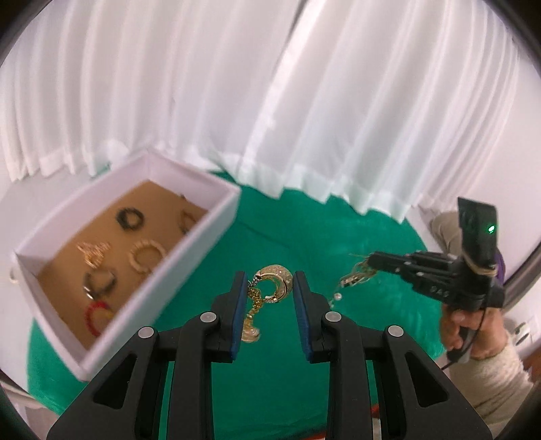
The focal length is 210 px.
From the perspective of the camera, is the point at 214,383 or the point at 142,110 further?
the point at 142,110

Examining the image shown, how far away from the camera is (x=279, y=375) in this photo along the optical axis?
0.30 meters

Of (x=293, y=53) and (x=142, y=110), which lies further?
(x=142, y=110)

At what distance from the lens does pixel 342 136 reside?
565 millimetres

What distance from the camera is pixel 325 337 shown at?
0.07 m

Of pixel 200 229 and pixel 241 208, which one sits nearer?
pixel 200 229

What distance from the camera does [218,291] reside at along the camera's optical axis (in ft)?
1.27

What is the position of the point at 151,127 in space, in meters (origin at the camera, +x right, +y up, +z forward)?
(-0.347, 0.287, 0.497)

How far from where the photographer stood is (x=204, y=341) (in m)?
0.07

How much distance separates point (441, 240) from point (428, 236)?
88 millimetres

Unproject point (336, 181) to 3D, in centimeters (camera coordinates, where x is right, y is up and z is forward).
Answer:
(22.3, 14.1, 65.7)

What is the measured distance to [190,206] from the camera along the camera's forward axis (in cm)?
51.8

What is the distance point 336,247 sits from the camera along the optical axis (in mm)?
563

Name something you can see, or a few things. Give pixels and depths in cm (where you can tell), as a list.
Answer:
- box (202, 233): 36.6 cm
- gold hoop (276, 282)
- green cloth (372, 304): 45.5 cm

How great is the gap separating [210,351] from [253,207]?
20.80 inches

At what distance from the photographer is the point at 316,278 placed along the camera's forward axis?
0.47 meters

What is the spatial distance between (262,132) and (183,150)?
243mm

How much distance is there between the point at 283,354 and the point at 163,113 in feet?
2.12
